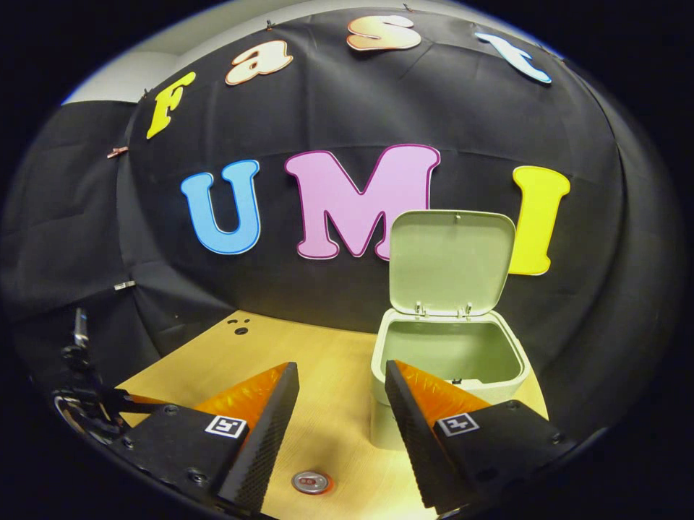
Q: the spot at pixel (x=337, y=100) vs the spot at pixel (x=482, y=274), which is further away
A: The spot at pixel (x=337, y=100).
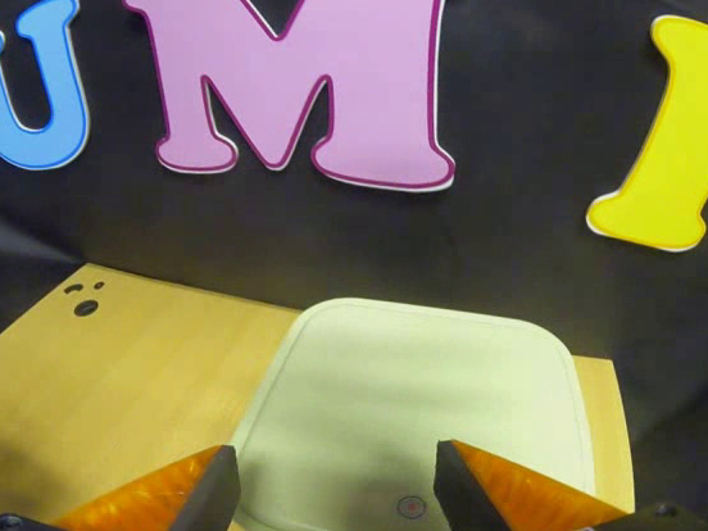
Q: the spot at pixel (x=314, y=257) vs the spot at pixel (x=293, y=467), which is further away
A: The spot at pixel (x=314, y=257).
